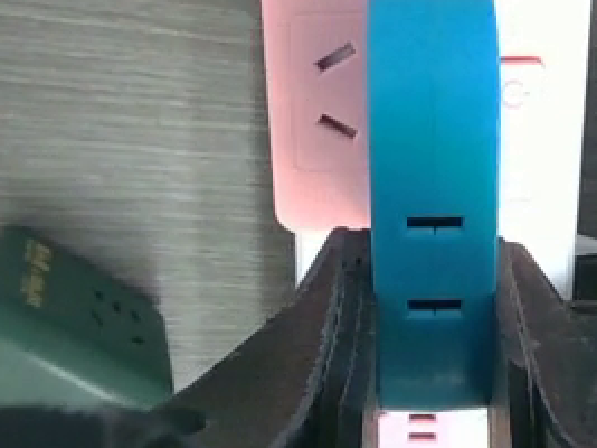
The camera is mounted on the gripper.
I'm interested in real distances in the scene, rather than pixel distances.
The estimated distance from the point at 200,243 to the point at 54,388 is 3 inches.
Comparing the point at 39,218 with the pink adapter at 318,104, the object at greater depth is the point at 39,218.
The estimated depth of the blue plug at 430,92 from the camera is 4 inches.
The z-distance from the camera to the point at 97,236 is 12 inches.
